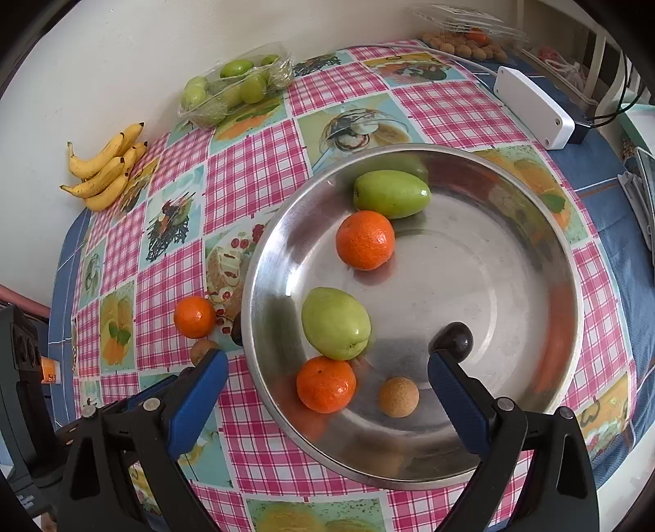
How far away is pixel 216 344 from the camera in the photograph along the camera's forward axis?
7.54 inches

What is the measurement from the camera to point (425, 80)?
0.742 ft

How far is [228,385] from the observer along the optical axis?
186mm

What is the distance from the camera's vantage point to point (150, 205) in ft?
0.961

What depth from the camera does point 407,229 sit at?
18.3cm

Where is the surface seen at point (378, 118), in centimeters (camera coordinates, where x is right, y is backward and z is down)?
(5.6, -22.5, -17.6)

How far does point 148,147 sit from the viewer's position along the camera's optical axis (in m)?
0.378

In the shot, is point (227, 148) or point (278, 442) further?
point (227, 148)

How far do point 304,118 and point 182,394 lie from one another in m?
0.296

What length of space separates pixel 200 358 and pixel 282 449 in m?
0.095

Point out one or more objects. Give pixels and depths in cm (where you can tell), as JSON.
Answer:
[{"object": "dark fruit", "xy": [454, 340], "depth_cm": 13.2}, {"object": "white box", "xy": [532, 107]}, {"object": "steel bowl", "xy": [409, 471], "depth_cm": 11.3}]

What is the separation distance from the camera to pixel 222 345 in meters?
0.197

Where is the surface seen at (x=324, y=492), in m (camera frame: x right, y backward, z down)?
(-0.002, -0.139, 0.158)

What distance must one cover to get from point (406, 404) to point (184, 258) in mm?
245

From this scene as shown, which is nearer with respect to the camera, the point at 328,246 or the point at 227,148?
the point at 328,246

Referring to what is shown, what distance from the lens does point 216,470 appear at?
16.3 cm

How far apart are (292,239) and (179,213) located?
183mm

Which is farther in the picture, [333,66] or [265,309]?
[333,66]
